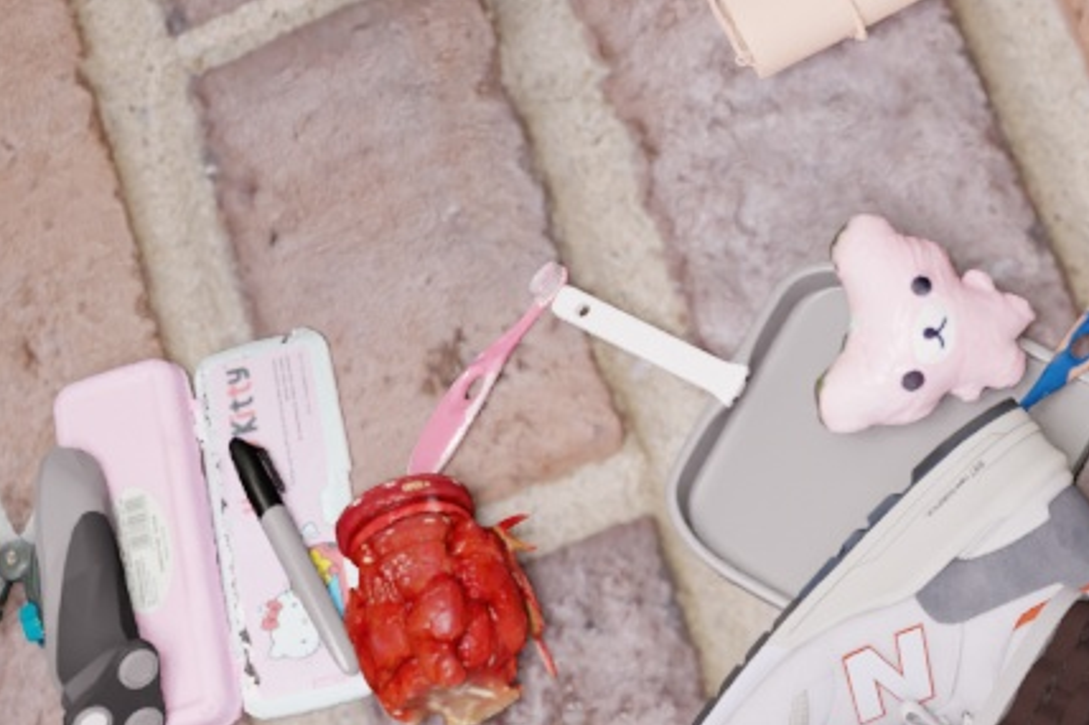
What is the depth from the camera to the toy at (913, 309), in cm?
105.5
